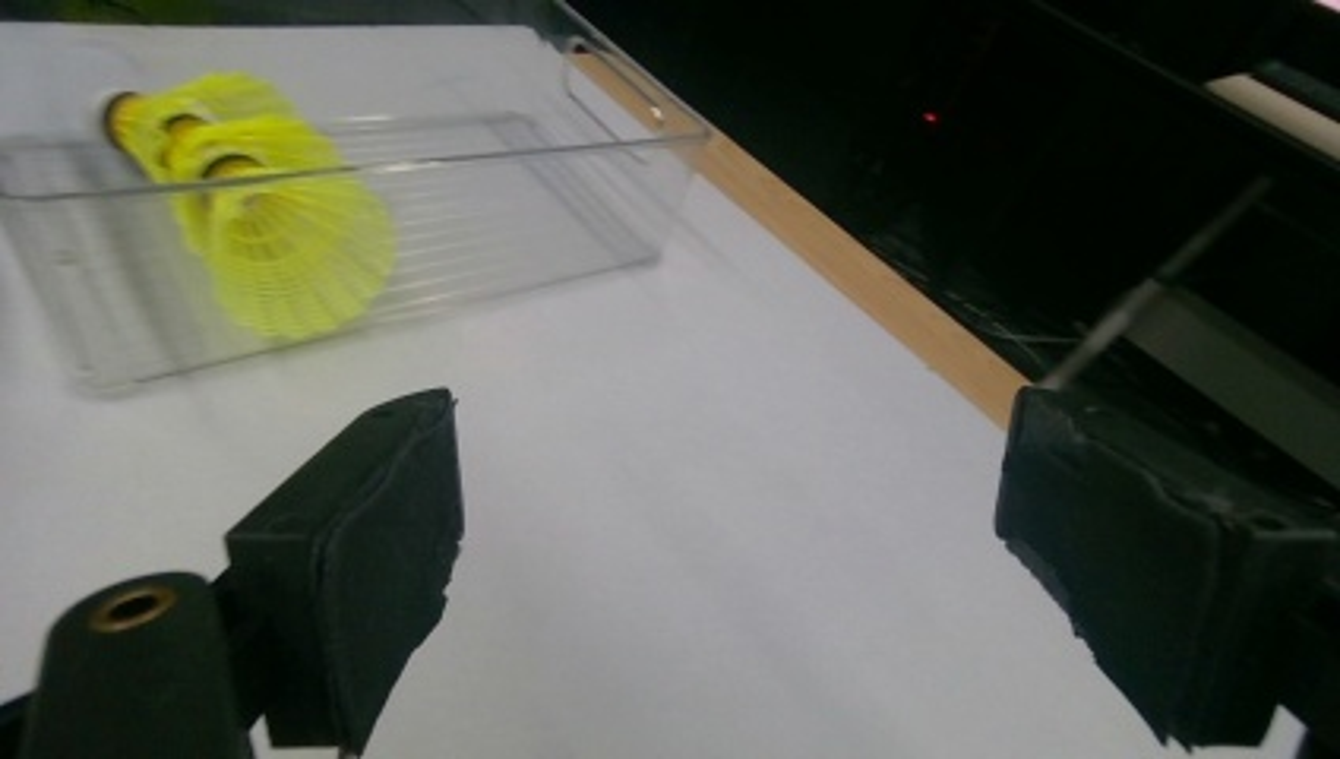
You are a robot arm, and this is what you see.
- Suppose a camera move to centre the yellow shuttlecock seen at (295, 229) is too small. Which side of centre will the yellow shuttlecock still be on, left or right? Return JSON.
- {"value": "left"}
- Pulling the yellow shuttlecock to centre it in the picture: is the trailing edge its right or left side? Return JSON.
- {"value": "left"}
